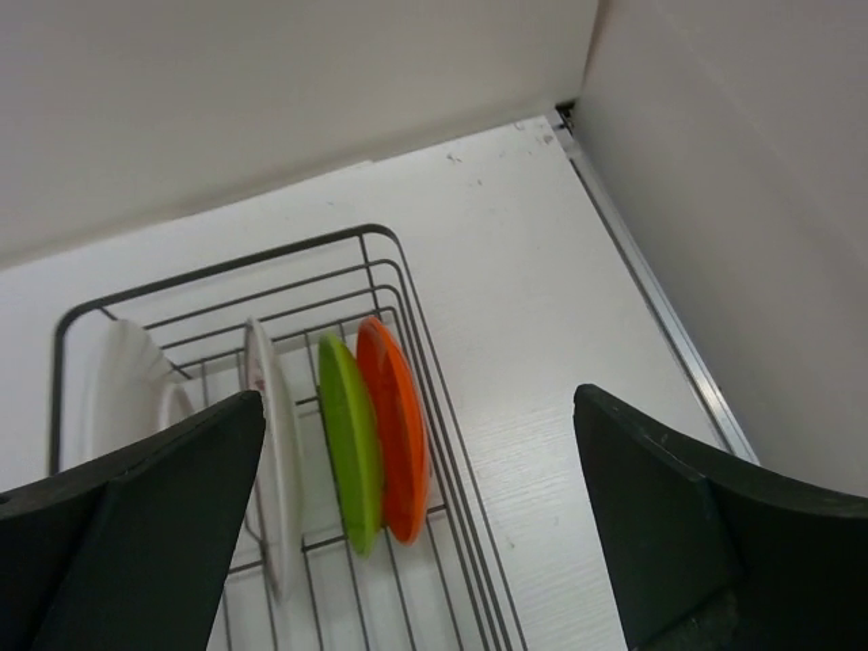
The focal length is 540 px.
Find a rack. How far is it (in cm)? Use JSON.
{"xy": [436, 593], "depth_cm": 37.9}
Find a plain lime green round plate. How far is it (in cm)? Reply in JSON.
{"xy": [347, 410], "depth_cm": 31.0}
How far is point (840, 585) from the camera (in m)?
0.053
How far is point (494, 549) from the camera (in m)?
0.388
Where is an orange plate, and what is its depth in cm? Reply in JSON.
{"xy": [384, 366], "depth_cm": 32.6}
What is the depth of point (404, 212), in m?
0.525
